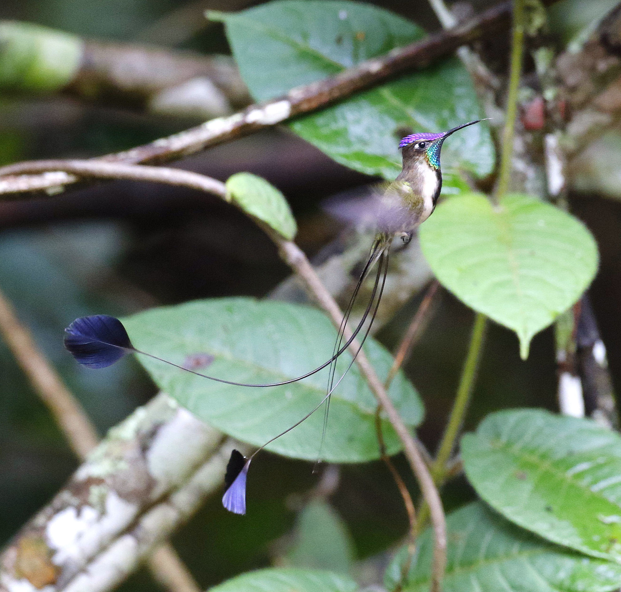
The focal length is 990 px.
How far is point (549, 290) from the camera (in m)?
0.41
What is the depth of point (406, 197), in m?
0.29
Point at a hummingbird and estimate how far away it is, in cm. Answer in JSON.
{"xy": [387, 221], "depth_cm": 29.3}
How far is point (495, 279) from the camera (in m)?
0.41
